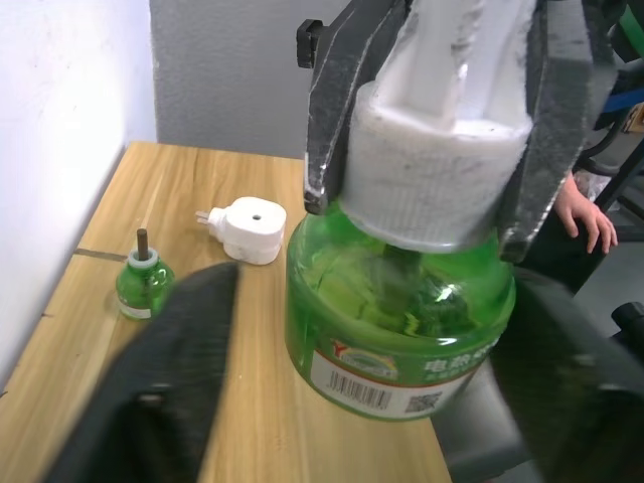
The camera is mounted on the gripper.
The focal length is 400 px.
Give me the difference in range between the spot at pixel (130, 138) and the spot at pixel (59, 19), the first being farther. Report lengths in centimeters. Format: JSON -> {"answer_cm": 21.9}
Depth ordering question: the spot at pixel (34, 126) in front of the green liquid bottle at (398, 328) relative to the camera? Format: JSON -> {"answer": false}
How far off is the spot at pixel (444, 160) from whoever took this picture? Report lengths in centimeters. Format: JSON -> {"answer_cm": 5.4}
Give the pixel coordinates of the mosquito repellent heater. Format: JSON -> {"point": [247, 226]}
